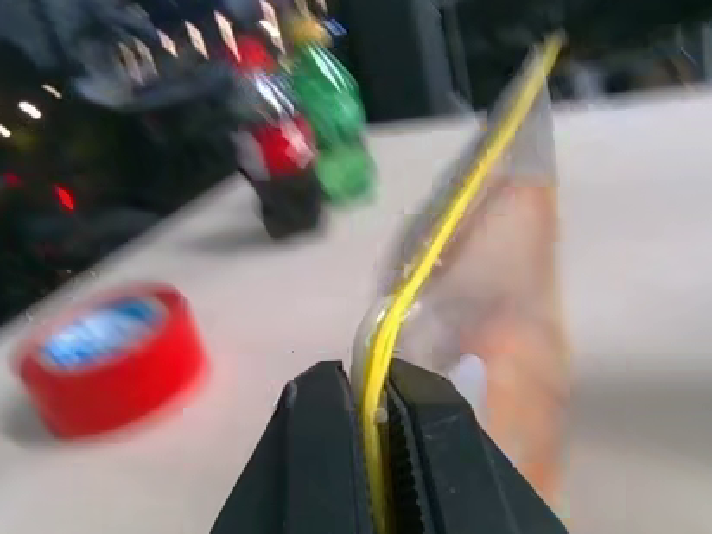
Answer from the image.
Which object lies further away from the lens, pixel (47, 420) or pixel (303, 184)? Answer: pixel (303, 184)
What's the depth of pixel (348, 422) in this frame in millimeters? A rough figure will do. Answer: 75 mm
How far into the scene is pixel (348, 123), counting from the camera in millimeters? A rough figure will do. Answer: 589 mm
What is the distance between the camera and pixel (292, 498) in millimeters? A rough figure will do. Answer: 64 mm
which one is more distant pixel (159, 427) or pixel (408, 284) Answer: pixel (159, 427)
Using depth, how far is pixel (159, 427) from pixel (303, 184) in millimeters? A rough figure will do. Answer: 244 mm
